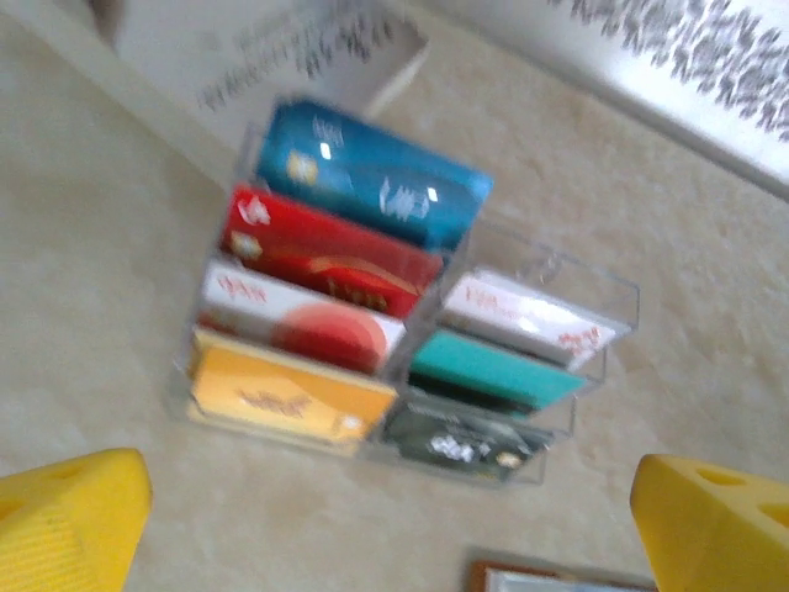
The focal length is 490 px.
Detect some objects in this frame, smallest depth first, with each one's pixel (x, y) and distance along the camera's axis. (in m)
- red card: [276, 236]; 0.196 m
- clear plastic card holder: [254, 389]; 0.219 m
- teal card: [448, 355]; 0.228 m
- clear plastic card holder: [422, 432]; 0.244 m
- white box: [151, 42]; 0.246 m
- clear plastic card holder: [556, 416]; 0.319 m
- clear plastic card holder: [494, 253]; 0.344 m
- silver patterned tray: [711, 77]; 0.448 m

